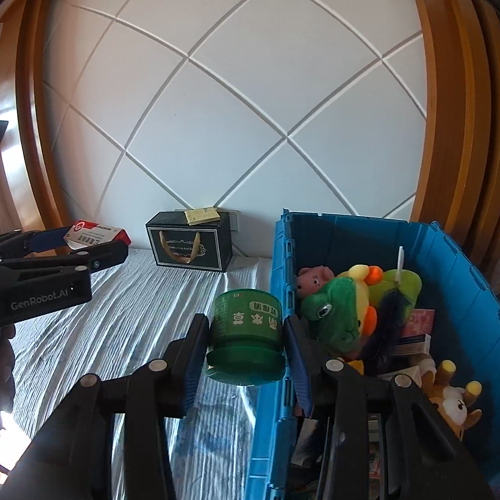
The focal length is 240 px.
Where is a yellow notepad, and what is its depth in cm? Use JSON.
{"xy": [202, 215], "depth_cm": 77.2}
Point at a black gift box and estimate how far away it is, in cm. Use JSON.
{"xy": [190, 242], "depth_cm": 78.2}
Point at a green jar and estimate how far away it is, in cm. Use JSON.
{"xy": [246, 339], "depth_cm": 10.8}
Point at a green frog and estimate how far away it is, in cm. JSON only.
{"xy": [336, 312], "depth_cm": 29.0}
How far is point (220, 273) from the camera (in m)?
0.829
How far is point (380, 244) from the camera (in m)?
0.505
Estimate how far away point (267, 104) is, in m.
0.596
